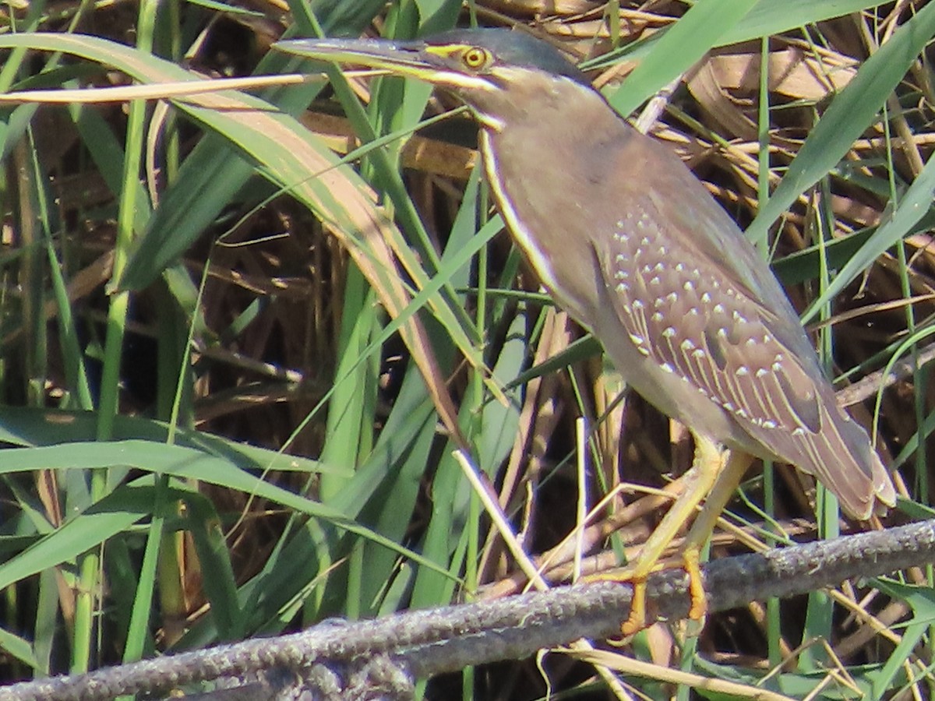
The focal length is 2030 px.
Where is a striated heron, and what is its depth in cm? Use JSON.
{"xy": [644, 276], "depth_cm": 72.7}
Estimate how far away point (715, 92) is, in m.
0.823
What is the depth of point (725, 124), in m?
0.824
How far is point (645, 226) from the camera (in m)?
0.734
